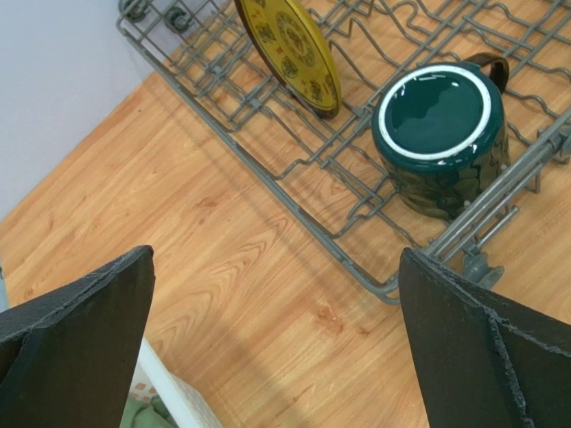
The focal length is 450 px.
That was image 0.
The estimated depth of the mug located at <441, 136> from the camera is 28 cm.
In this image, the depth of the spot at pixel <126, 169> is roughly 55 cm.
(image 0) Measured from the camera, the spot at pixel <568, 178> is 32 cm away.
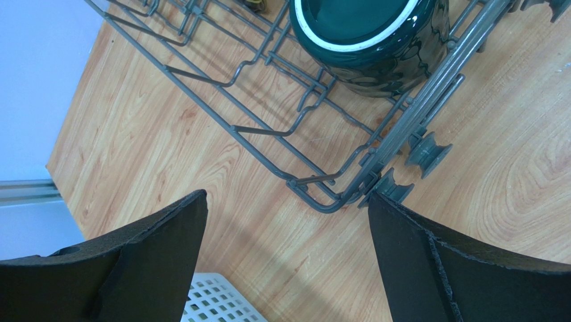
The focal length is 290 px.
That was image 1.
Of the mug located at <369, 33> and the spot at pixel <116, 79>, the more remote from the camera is the spot at pixel <116, 79>.
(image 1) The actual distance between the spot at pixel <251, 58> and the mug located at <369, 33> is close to 17 cm.
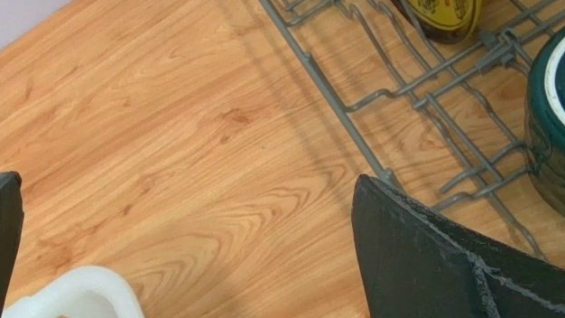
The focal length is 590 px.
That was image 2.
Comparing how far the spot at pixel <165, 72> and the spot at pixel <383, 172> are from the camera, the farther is the spot at pixel <165, 72>.
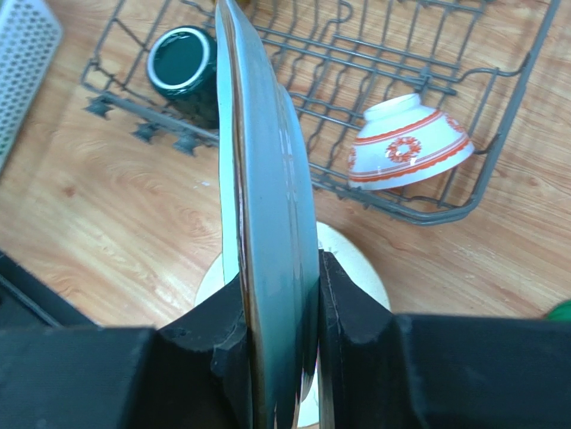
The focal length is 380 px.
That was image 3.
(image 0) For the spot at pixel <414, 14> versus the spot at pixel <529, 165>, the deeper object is the spot at pixel <414, 14>.
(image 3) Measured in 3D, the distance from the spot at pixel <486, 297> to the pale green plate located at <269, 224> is 35 cm.
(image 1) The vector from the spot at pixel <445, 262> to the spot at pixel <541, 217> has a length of 16 cm.
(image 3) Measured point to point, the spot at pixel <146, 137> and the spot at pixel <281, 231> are 42 cm apart.
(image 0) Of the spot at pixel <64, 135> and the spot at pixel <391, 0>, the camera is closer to the spot at pixel <391, 0>.
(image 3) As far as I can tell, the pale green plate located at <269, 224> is 9 cm from the camera.
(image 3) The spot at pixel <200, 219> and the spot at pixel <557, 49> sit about 43 cm from each other.
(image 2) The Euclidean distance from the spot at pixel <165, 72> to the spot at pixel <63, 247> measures 17 cm.
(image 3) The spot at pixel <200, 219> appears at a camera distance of 46 cm.
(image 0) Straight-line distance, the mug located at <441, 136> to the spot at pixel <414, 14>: 22 cm.
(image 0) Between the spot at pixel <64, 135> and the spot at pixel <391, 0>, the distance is 45 cm.
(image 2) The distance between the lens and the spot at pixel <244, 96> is 46 cm.
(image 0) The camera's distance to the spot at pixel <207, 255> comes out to 44 cm.
